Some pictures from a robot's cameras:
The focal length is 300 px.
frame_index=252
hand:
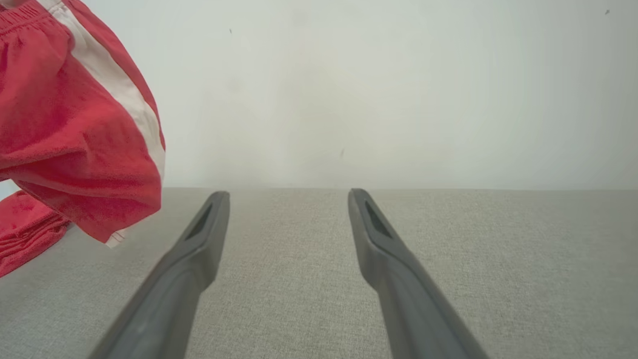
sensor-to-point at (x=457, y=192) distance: 381 mm
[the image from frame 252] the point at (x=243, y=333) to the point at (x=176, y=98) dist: 525 mm
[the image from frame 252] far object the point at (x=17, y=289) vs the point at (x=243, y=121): the point at (x=243, y=121)
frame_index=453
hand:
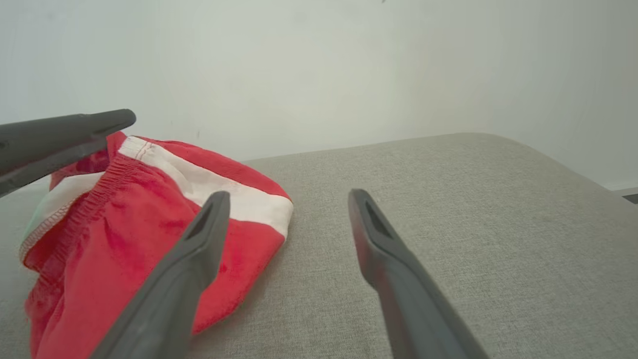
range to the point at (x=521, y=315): 190 mm
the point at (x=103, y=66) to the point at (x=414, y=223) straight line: 553 mm
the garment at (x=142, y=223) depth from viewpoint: 176 mm
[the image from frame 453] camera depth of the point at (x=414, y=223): 269 mm
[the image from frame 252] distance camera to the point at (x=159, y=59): 560 mm
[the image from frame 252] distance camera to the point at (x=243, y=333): 217 mm
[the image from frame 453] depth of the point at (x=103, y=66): 474 mm
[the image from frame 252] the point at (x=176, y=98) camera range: 590 mm
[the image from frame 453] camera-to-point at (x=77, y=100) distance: 496 mm
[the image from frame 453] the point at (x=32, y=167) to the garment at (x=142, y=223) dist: 63 mm
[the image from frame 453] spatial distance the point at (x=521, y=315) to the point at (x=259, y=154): 484 mm
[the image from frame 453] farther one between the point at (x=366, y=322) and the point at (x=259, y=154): the point at (x=259, y=154)
